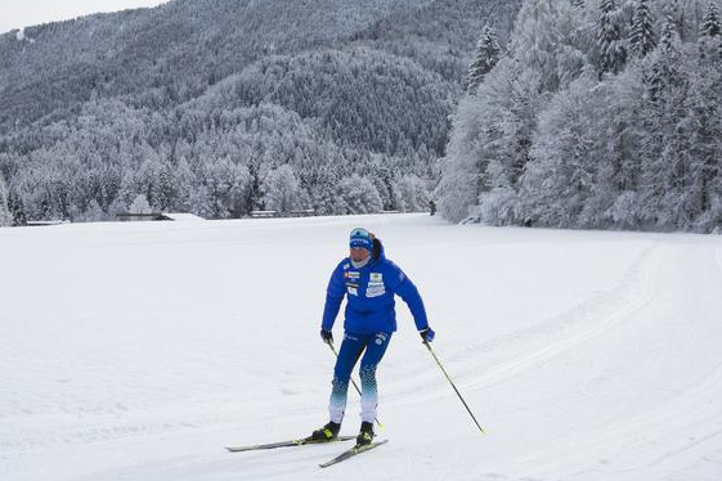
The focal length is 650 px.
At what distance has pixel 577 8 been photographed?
56.2 metres

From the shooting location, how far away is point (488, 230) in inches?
1935

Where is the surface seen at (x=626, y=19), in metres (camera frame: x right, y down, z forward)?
(20.55, -17.08, 51.36)

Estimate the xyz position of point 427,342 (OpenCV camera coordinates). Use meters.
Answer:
(0.75, 1.15, 7.32)

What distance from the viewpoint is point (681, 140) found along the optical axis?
44991 millimetres

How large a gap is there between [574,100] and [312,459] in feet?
150

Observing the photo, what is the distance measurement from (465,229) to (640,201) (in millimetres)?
12605

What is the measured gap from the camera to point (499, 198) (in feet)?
173

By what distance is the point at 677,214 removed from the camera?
46.5 metres

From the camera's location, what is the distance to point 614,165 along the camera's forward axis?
4864 cm

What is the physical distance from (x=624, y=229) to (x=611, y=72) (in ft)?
40.0

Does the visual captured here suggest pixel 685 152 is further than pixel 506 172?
No

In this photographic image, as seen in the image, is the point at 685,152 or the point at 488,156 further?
the point at 488,156

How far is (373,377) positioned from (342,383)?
38 cm

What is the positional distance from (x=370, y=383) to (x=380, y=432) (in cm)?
80

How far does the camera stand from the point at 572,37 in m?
53.9

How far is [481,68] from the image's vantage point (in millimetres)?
62863

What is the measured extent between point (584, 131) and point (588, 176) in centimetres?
326

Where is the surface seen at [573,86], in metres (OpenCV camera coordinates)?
(15.37, -11.11, 47.76)

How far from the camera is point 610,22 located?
51.3 m
